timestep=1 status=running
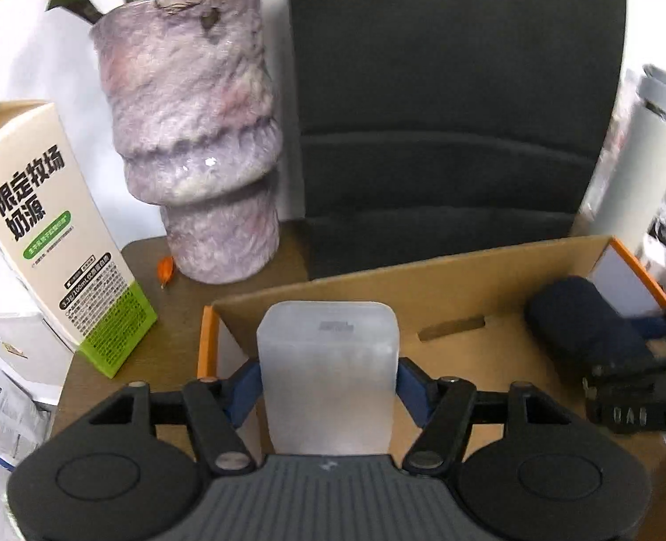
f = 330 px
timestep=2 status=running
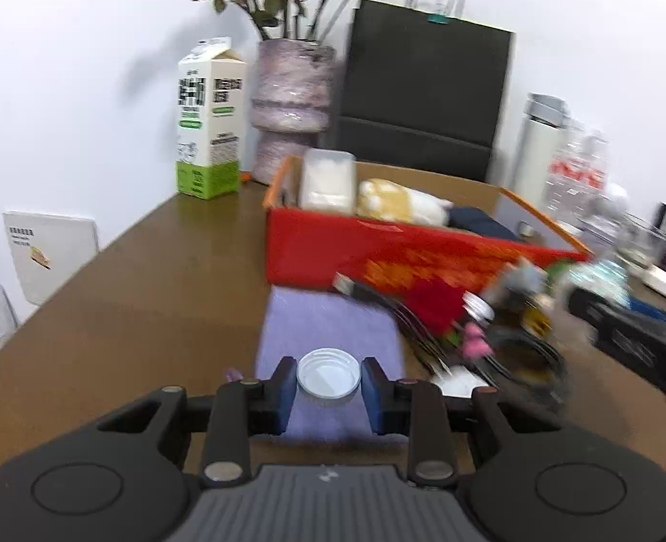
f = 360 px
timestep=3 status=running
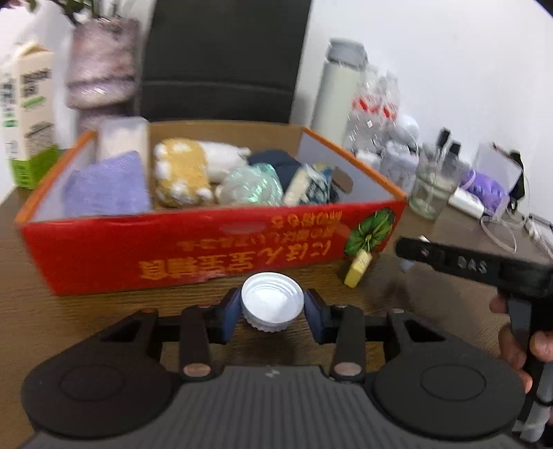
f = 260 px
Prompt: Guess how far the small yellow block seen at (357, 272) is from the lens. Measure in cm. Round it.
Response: 21 cm

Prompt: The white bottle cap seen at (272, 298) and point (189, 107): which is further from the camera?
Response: point (189, 107)

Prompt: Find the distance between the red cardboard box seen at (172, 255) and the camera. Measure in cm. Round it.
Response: 16 cm

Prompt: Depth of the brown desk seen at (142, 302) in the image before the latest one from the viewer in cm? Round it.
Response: 26 cm

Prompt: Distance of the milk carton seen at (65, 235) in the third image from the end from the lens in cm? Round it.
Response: 15 cm

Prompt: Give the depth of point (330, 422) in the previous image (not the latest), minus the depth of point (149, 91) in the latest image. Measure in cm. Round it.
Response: -13 cm

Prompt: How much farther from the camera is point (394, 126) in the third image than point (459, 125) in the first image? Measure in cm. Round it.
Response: 34 cm

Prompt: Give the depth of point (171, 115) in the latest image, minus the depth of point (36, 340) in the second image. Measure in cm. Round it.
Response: 15 cm

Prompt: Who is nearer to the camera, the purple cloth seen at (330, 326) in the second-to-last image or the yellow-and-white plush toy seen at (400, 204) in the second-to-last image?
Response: the purple cloth

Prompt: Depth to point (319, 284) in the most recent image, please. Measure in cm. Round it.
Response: 22 cm

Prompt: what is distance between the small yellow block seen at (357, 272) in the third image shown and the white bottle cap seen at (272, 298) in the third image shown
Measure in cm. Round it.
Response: 9 cm

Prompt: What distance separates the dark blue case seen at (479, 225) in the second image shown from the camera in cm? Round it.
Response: 42 cm

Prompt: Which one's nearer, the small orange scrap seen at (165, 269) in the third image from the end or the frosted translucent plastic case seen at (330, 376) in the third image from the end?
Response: the frosted translucent plastic case

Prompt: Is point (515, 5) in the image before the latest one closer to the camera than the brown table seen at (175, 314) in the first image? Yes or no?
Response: no

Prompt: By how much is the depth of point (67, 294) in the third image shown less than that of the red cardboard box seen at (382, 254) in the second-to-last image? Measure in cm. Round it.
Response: 14 cm

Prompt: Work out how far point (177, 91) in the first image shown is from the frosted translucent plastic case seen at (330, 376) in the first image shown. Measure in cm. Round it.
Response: 18 cm

